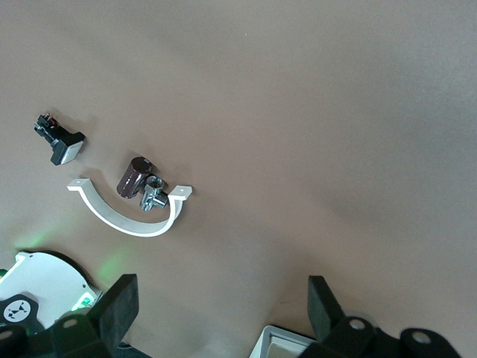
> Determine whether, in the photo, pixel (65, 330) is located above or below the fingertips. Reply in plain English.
Pixel (65, 330) appears below the fingertips in the photo.
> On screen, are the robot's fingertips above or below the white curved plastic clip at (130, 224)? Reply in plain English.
The robot's fingertips appear below the white curved plastic clip at (130, 224) in the image.
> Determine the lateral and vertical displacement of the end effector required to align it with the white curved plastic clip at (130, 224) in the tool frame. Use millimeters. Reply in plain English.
The sideways and vertical offset from the gripper's axis to the white curved plastic clip at (130, 224) is 170mm left and 33mm down.
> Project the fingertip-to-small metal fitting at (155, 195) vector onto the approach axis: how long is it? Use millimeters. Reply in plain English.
Close to 244mm.
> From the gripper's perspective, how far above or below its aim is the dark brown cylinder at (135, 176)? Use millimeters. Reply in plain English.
A correction of 51mm up.
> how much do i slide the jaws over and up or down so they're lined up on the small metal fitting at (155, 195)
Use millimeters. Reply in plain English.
110mm left and 23mm up to line up with the small metal fitting at (155, 195).
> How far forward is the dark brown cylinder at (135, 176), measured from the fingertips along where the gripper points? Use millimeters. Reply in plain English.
Around 224mm to go.
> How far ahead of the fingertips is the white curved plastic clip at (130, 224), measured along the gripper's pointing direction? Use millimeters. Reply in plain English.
Something like 300mm.
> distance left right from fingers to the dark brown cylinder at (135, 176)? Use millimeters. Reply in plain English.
Maybe 130mm left.
